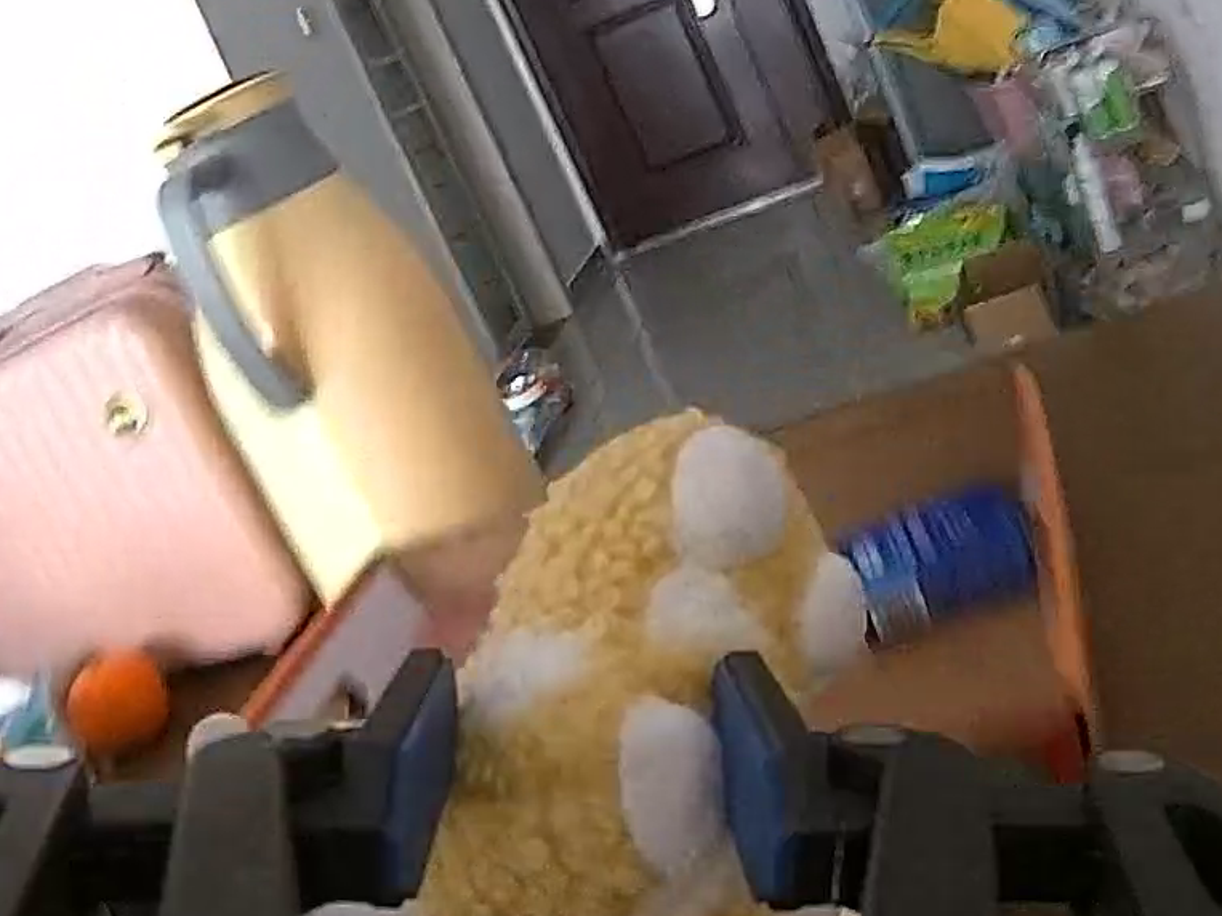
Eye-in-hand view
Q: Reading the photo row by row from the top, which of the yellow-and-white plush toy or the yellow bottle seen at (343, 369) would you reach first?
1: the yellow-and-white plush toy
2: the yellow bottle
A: 2
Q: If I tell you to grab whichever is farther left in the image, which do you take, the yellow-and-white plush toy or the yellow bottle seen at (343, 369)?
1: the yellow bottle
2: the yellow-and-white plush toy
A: 1
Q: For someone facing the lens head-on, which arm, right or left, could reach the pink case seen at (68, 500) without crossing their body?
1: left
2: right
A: 2
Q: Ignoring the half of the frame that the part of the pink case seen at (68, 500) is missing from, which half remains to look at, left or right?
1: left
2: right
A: 1
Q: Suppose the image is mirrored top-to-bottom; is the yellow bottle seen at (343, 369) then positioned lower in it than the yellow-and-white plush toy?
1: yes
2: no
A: 1
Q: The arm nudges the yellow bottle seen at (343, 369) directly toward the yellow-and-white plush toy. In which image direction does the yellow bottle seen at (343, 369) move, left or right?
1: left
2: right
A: 2
